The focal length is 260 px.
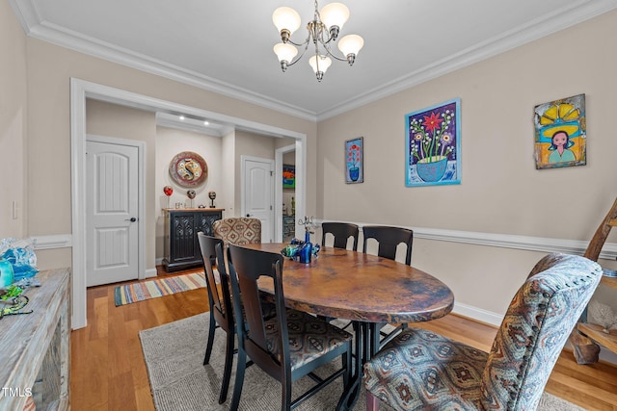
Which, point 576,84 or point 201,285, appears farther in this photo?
point 201,285

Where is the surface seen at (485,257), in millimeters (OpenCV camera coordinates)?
(1649, 485, 2443)

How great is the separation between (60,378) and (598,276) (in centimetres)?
221

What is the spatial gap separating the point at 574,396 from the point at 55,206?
3.90 m

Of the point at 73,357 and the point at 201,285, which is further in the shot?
the point at 201,285

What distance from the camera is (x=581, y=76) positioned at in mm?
1949

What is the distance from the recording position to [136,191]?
3740mm

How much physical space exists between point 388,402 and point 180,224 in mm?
3996

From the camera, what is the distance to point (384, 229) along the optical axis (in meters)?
2.15

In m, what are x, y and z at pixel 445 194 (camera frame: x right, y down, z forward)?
(1.42, -0.11, 2.72)

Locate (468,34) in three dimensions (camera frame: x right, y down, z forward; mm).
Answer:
(1342, -1443, 2205)

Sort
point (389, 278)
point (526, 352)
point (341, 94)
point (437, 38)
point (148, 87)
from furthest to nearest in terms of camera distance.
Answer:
point (341, 94) > point (148, 87) > point (437, 38) > point (389, 278) > point (526, 352)

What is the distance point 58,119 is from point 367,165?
318cm

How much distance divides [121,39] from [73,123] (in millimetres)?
843

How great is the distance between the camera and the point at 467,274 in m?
2.57

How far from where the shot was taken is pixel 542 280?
76cm

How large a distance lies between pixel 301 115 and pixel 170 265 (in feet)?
10.1

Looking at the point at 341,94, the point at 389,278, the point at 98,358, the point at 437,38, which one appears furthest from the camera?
the point at 341,94

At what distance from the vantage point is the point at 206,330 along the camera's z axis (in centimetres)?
229

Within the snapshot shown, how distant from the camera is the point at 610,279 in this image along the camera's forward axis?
1628 millimetres

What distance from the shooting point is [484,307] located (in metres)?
2.46

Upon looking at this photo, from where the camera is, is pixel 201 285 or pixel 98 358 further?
pixel 201 285

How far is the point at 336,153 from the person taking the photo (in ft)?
13.0
